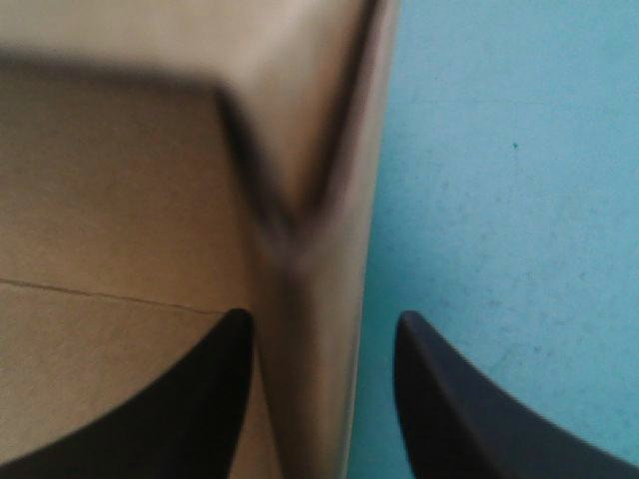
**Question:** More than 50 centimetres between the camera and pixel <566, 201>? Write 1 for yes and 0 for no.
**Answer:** 0

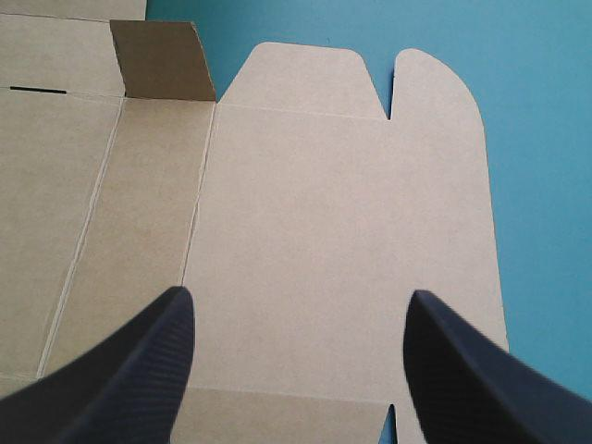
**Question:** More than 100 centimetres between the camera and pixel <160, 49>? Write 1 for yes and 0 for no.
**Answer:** 0

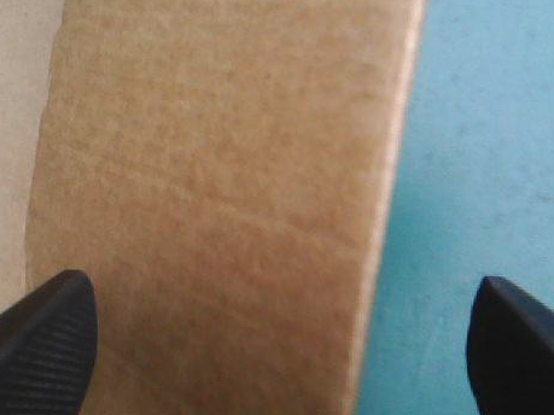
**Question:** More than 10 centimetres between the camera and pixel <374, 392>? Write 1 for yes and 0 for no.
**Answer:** 1

